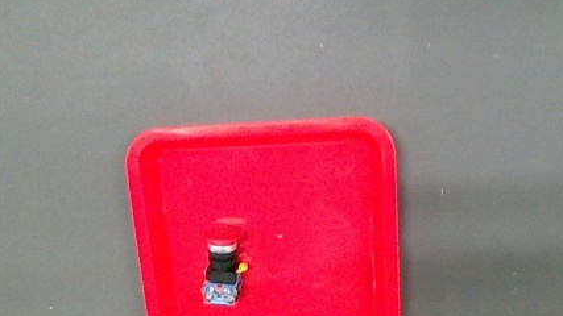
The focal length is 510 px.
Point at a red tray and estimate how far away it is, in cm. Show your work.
Position in the image: (309, 186)
Edges: (143, 280), (398, 270)
Apparent size = √((398 − 143)² + (280 − 270)²) = 255 px
Actual size ≈ 26.7 cm
Distance = focal length × actual size / apparent size = 510 × 26.7 / 255 = 53.4 cm
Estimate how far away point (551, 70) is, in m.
0.489
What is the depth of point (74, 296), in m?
0.570
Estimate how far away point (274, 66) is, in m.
0.505
